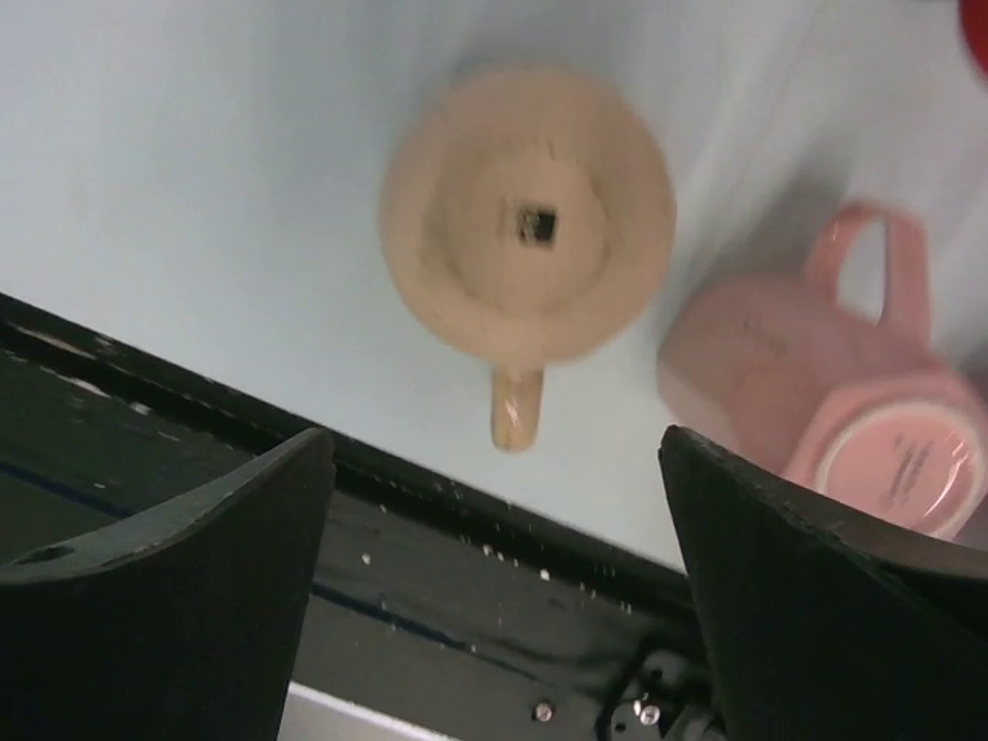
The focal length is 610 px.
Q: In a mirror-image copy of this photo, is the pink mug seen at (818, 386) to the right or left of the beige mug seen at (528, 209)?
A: left
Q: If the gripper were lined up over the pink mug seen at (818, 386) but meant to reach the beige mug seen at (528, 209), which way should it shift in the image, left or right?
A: left
